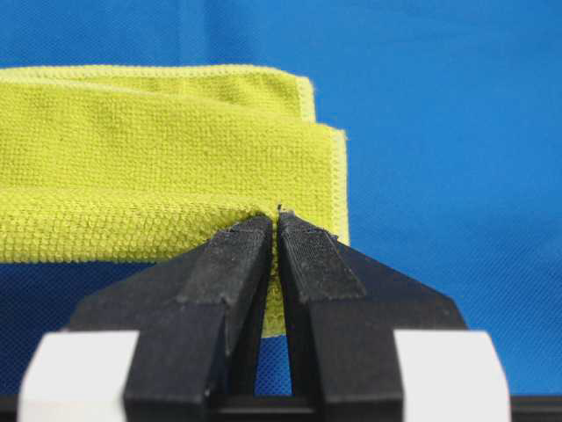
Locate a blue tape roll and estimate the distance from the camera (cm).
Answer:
not in the image
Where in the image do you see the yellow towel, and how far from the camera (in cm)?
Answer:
x=167, y=158, 19.7 cm
